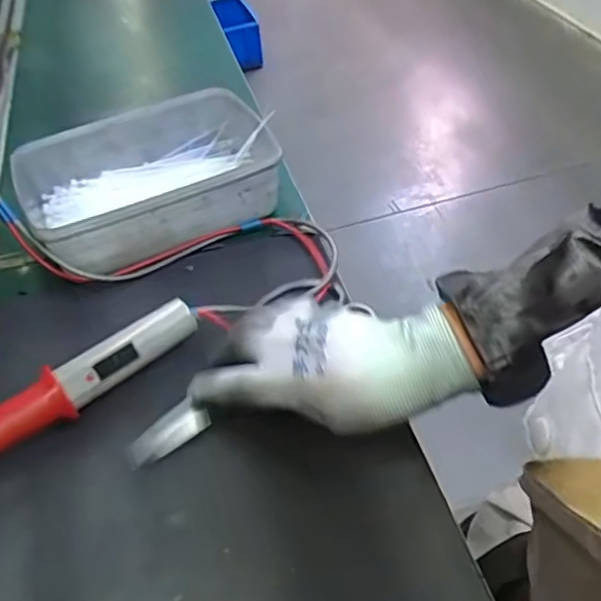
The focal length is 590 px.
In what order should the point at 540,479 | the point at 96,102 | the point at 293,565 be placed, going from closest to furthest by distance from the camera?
1. the point at 540,479
2. the point at 293,565
3. the point at 96,102

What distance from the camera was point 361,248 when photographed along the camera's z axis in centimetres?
159.8

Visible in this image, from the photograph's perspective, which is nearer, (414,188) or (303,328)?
(303,328)

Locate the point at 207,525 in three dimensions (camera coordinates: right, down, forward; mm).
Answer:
(-57, 138, 364)

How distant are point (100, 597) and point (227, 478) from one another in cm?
9.7

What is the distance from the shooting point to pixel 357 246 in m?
1.60

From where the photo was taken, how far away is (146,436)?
395mm

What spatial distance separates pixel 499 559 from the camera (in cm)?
38.7

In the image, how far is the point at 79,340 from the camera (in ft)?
1.68

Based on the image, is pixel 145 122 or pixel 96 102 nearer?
pixel 145 122

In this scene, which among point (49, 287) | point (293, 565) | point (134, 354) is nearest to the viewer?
point (293, 565)

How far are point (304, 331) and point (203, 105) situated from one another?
33.9 centimetres

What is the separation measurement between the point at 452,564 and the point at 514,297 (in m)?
0.15

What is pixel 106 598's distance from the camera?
1.117 ft

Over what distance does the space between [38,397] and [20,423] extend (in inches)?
0.86

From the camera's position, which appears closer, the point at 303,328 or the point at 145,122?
the point at 303,328

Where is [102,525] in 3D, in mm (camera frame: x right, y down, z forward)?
(-123, 140, 368)

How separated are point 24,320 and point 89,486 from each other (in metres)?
0.19

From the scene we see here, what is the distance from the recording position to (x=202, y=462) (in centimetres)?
38.7

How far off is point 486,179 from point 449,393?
1608mm

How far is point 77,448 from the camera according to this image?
0.40m

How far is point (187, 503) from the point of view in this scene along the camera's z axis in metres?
0.37

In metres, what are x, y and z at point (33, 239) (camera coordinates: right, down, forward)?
(-0.214, -0.049, 0.474)
